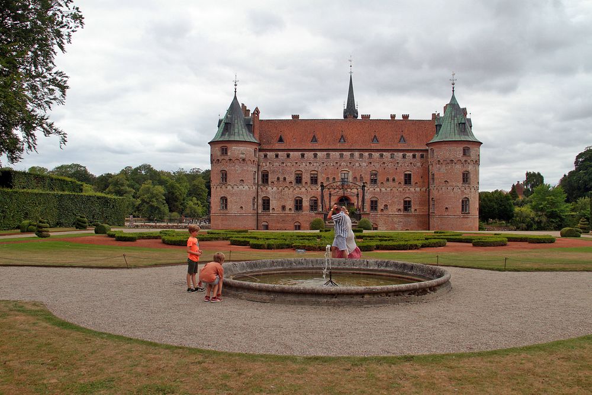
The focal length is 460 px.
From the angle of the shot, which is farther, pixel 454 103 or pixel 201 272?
pixel 454 103

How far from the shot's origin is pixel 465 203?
50188 mm

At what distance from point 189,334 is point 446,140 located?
46.8 metres

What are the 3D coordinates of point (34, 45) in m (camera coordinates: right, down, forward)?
(-14.47, -8.40, 25.41)

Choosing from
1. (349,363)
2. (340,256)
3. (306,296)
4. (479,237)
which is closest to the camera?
(349,363)

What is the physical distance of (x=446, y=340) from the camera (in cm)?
777

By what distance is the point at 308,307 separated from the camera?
33.8 ft

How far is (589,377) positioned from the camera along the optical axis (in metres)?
6.00

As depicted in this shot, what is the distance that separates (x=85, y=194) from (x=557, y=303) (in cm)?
4482

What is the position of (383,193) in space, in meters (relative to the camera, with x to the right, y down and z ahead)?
(10.27, -0.49, 54.09)

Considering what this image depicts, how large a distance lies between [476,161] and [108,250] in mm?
40353

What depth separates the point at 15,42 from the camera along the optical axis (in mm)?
23156

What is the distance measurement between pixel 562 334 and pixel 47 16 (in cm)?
2764

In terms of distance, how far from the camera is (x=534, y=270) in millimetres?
16609

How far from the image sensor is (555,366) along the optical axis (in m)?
6.38

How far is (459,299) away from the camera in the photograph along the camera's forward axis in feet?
37.3

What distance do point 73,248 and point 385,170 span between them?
38292 mm

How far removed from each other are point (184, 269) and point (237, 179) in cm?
3495

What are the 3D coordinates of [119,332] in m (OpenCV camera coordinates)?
(-3.09, 2.37, 8.07)

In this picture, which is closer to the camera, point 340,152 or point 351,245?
point 351,245

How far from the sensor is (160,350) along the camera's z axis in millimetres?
7027

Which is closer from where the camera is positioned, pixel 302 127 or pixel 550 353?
pixel 550 353

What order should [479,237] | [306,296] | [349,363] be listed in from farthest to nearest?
[479,237]
[306,296]
[349,363]
